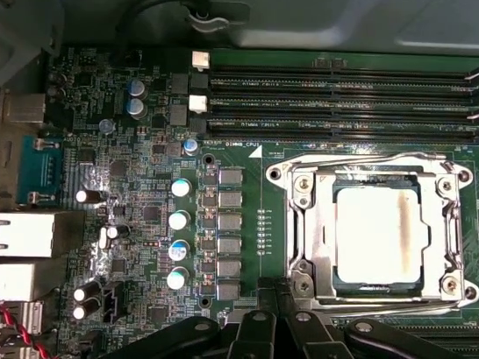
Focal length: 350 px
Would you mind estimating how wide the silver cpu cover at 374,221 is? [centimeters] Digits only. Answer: 8.2
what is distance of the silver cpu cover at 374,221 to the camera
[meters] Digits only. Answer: 0.160
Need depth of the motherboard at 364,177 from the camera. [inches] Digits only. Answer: 6.5
